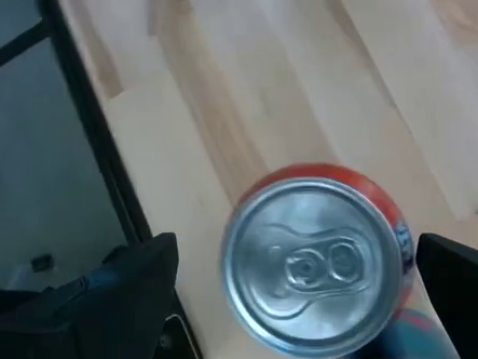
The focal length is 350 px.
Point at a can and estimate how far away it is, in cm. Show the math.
Pixel: (316, 265)
Edges: (261, 341), (368, 179)
Apparent size = √((368 − 261)² + (341 − 179)²) = 194 px
Physical size ≈ 5.9 cm
Distance from the camera = focal length × physical size ÷ apparent size = 350 × 5.9 ÷ 194 = 10.6 cm
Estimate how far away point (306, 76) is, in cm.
23.0
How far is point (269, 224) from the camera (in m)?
0.11
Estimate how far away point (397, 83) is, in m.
0.22
